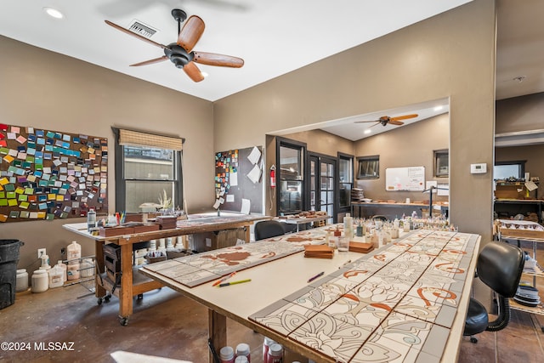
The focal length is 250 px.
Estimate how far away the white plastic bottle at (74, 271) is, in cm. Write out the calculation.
Edges: (73, 262), (73, 280)
Physical size parallel to the image plane ~ 24.8 cm
Size in the image = 280 - 262 = 18 px
Depth = focal length * physical size / size in the image = 250 * 24.8 / 18 = 344.4 cm
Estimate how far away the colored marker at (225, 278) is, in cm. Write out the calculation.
Edges: (212, 286), (235, 272)
Physical size parallel to the image plane ~ 12.9 cm
Size in the image = sqrt((235 - 212)**2 + (286 - 272)**2) = 27 px
Depth = focal length * physical size / size in the image = 250 * 12.9 / 27 = 119.4 cm
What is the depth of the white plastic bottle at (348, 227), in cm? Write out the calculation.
Edges: (348, 213), (349, 238)
Physical size parallel to the image plane ~ 19.7 cm
Size in the image = sqrt((349 - 348)**2 + (238 - 213)**2) = 25 px
Depth = focal length * physical size / size in the image = 250 * 19.7 / 25 = 197.0 cm
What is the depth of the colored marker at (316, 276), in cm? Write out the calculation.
Edges: (307, 281), (324, 272)
Physical size parallel to the image plane ~ 9.5 cm
Size in the image = sqrt((324 - 307)**2 + (281 - 272)**2) = 19 px
Depth = focal length * physical size / size in the image = 250 * 9.5 / 19 = 125.0 cm
